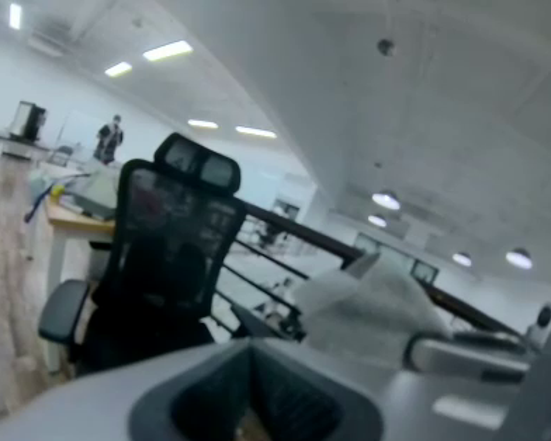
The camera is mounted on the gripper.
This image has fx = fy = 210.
Q1. need distance the surface at 121,84 to the surface at 174,197
(in meters) Number only.
A1. 5.94

Q2. need distance the surface at 294,191 to the surface at 406,103
(in meters) Number only.
A2. 3.43

Q3. need distance the surface at 305,129 to the surface at 92,76
(in meters) Number only.
A3. 5.31

Q4. At what distance from the camera does the surface at 92,76 appear in meters? Number only.
A4. 3.48

